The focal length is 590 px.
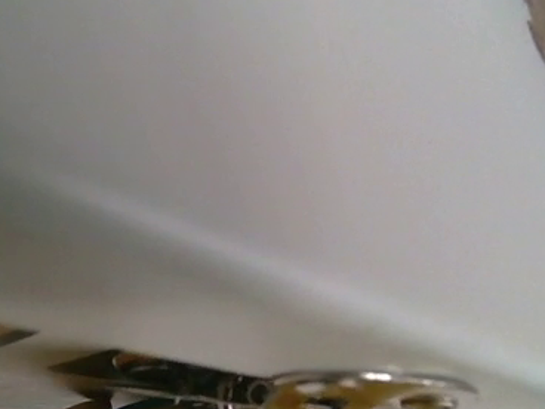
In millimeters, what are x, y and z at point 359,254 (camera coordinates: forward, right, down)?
(53, 7, 4)

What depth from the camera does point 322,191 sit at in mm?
51

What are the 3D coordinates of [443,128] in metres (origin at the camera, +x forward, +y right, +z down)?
(0.070, 0.019, -0.009)

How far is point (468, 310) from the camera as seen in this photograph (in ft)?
0.22

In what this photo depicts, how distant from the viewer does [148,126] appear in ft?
0.13

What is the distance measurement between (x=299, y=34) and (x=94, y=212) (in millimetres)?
26

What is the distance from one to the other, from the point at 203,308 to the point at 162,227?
12mm

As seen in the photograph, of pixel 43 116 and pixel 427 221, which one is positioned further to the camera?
pixel 427 221

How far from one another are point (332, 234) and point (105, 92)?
0.02 m

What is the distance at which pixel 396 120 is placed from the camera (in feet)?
0.20

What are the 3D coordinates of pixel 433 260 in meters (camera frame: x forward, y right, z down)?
(0.062, 0.016, 0.006)

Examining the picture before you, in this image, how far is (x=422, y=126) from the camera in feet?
0.22

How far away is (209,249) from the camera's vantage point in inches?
1.64

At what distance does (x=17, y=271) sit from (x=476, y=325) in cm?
4.9

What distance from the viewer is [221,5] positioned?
4.6cm

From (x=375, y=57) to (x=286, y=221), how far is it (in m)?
0.02

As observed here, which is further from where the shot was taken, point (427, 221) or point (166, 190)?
point (427, 221)

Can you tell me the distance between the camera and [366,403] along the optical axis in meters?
0.08

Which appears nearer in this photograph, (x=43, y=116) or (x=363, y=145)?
(x=43, y=116)

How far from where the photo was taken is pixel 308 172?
5.0 centimetres
